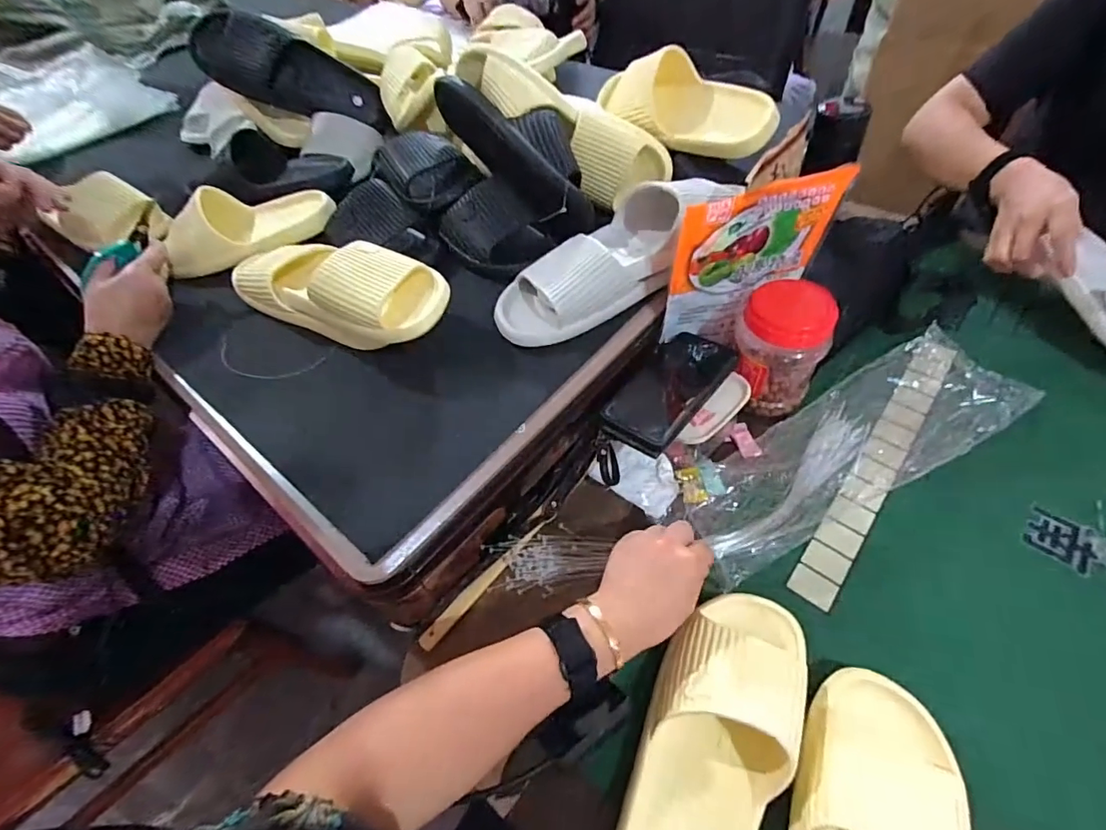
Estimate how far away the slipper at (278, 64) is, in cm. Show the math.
Edge pixels: (192, 29), (392, 129)
Real size parallel to the image plane ≈ 35.1 cm
Size in the image = √((392 - 192)² + (129 - 29)²) = 224 px
Focal length ≈ 500 px
Distance = focal length · real size / size in the image = 500 · 35.1 / 224 = 78.3 cm
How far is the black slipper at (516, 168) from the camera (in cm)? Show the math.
Edge pixels: (445, 76), (593, 229)
Real size parallel to the image plane ≈ 26.4 cm
Size in the image = √((593 - 445)² + (229 - 76)²) = 213 px
Distance = focal length · real size / size in the image = 500 · 26.4 / 213 = 62.0 cm
